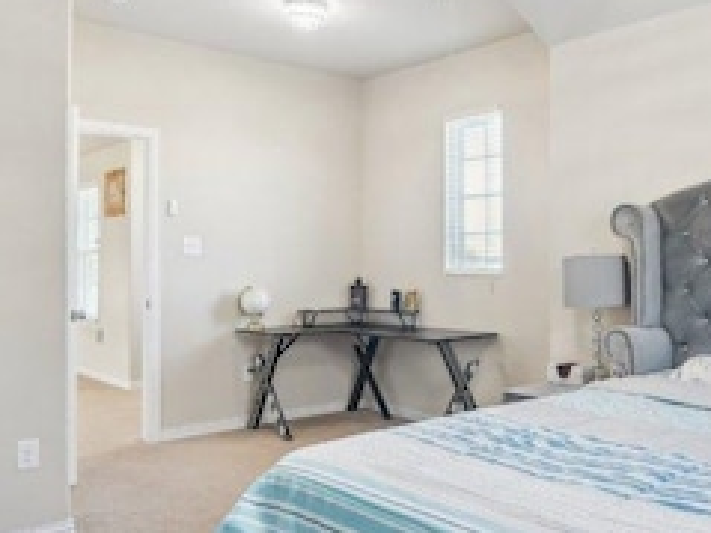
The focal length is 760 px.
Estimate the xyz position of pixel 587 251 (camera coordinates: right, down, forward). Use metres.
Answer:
(1.31, -0.08, 4.02)

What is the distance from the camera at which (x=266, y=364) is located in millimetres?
5860

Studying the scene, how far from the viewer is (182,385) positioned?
5711mm

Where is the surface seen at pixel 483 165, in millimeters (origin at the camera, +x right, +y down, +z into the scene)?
(954, -726, 5348)

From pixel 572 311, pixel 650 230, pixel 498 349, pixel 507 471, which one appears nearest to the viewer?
pixel 507 471

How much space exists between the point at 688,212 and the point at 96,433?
15.1 feet

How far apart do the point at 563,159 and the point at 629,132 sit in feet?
1.46

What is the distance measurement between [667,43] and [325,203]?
328cm

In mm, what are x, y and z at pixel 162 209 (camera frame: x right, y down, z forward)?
(-1234, -388, 5586)

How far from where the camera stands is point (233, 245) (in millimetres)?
5905

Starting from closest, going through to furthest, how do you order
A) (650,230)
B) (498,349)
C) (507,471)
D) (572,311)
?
1. (507,471)
2. (650,230)
3. (572,311)
4. (498,349)

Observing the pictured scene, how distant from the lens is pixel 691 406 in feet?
7.86

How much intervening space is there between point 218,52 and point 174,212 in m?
1.21

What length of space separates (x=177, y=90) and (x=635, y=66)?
10.6 ft

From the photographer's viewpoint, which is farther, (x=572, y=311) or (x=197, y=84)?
(x=197, y=84)

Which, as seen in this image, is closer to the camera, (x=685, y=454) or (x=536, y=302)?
(x=685, y=454)

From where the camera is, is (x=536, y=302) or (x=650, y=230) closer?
(x=650, y=230)

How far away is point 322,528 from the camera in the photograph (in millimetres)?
1810

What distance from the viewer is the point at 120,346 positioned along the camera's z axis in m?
8.47

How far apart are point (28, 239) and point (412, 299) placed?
2830mm

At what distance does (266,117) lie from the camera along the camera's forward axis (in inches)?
236

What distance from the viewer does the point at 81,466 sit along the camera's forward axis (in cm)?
511

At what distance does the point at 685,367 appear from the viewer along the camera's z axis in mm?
2999
